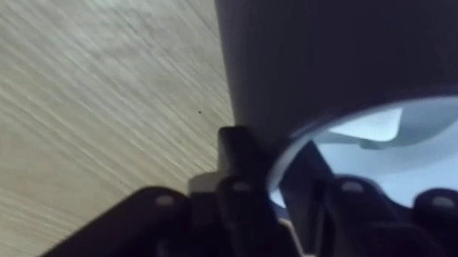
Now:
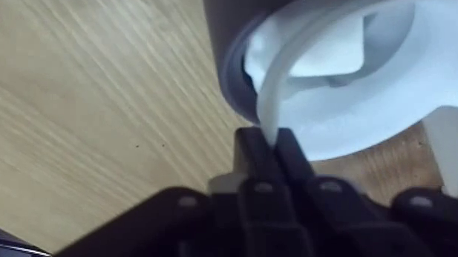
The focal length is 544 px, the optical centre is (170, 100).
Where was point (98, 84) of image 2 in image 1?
[90, 170]
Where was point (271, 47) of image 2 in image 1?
hidden
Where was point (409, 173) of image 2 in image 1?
hidden
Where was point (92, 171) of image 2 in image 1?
hidden
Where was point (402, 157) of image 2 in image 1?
hidden
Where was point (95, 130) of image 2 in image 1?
[94, 208]
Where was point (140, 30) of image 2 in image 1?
[125, 120]
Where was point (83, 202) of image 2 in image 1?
out of view
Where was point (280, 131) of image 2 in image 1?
moved
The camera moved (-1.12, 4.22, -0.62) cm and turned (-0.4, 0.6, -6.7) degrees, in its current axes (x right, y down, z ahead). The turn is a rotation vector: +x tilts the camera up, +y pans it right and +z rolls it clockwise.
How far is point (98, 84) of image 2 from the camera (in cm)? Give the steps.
Match in image 1: (90, 170)
Lens distortion: small
With the camera's turn undone = (90, 170) rotated by (0.4, -0.6, 6.7) degrees = (77, 156)
Shift in y = 156 - 84 = 72 px
Pixels from centre = 156 - 100 = 56 px
Depth = (focal length * move down - pixels from centre * move ahead) / shift = (544 * 4.22 - 56 * (-0.62)) / 72 = (2295.68 - (-34.72)) / 72 = 2330.4 / 72 = 32.4 cm
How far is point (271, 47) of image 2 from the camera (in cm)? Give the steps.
Match in image 1: hidden, so can't triangulate
Depth ≈ 15.8 cm
